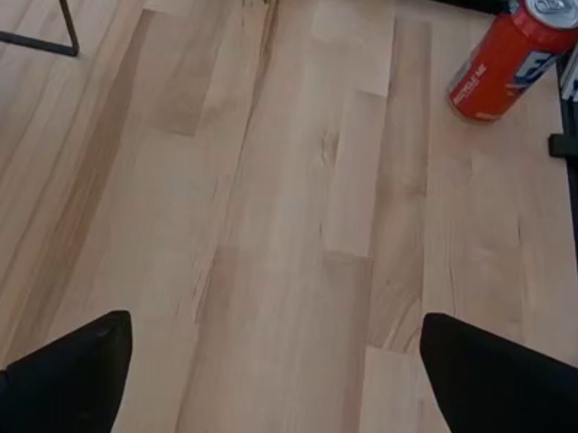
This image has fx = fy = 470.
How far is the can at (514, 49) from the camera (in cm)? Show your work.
Actual size ≈ 6.2 cm
Endpoints: (491, 27), (540, 75)
Apparent size = √((540 − 491)² + (75 − 27)²) = 69 px
Depth = focal length × actual size ÷ apparent size = 470 × 6.2 ÷ 69 = 42.2 cm
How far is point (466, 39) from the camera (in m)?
0.54
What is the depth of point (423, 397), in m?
0.38
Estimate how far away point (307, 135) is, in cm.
46.8
